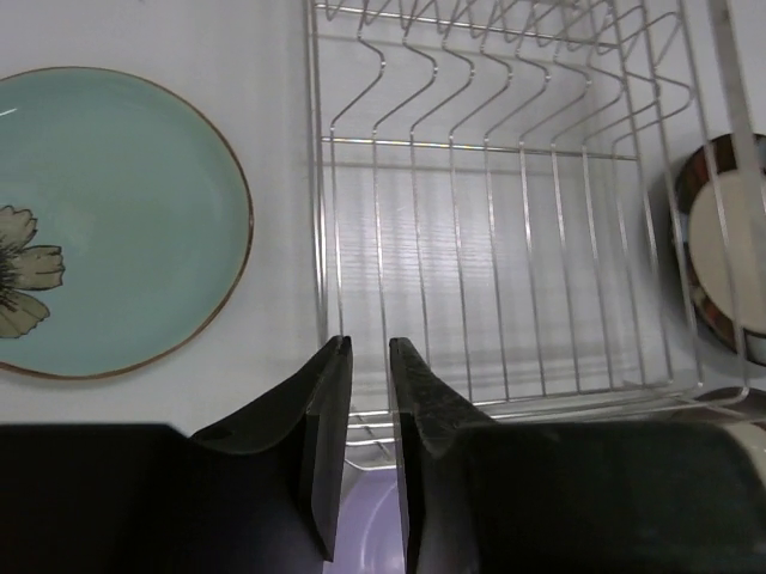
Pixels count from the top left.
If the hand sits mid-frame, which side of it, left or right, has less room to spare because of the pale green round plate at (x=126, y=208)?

left

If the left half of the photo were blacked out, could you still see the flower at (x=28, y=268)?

no

